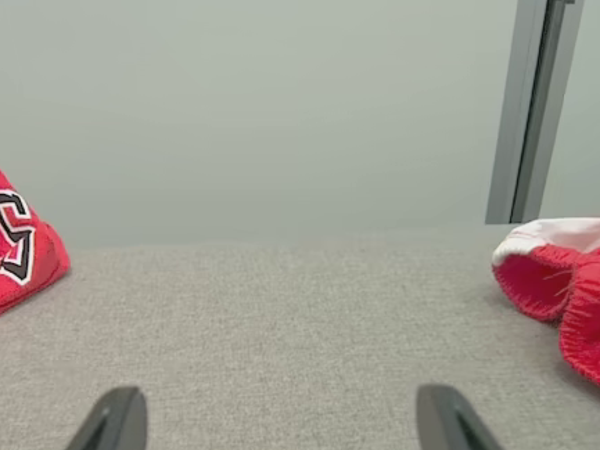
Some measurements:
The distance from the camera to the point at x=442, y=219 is 75 cm.
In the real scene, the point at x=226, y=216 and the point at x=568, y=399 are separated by 50 cm, point to point.
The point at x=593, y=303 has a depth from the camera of 26 cm.
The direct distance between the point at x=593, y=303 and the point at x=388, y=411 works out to 9 cm.
